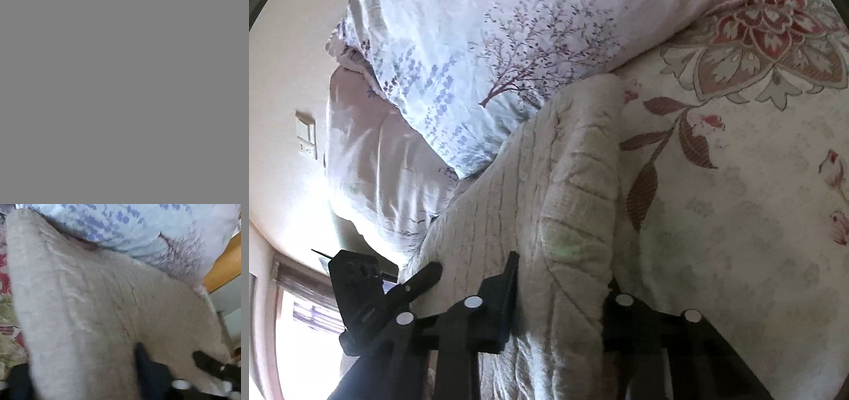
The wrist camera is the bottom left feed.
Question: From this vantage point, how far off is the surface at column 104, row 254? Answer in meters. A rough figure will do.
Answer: It's roughly 0.21 m from the lens.

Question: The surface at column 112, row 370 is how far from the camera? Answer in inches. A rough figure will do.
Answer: It's 4 in away.

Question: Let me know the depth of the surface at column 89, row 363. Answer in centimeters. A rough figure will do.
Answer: That's 9 cm.

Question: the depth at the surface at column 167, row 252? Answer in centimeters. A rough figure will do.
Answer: Looks like 26 cm.

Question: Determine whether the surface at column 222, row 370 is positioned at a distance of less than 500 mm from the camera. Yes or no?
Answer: yes

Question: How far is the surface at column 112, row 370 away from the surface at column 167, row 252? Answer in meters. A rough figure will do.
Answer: That's roughly 0.21 m.

